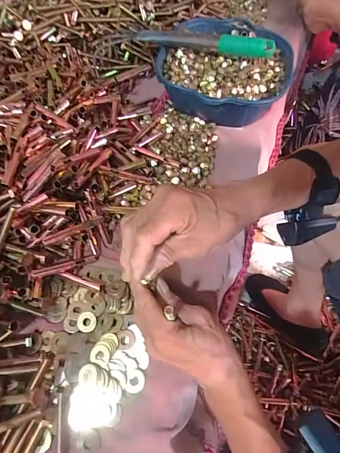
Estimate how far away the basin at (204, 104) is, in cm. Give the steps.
Edge pixels: (155, 72), (293, 72)
Real span ≈ 25.2 cm
Span in the image = 293 - 155 = 138 px
Focal length ≈ 300 px
Depth = focal length * real span / span in the image = 300 * 25.2 / 138 = 54.8 cm
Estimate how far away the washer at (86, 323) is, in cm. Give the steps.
Edge pixels: (86, 311), (86, 333)
Real span ≈ 2.7 cm
Span in the image = 333 - 311 = 22 px
Depth = focal length * real span / span in the image = 300 * 2.7 / 22 = 36.8 cm
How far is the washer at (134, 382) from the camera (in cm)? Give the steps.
Edge pixels: (134, 368), (134, 394)
Real span ≈ 2.9 cm
Span in the image = 394 - 368 = 26 px
Depth = focal length * real span / span in the image = 300 * 2.9 / 26 = 33.5 cm
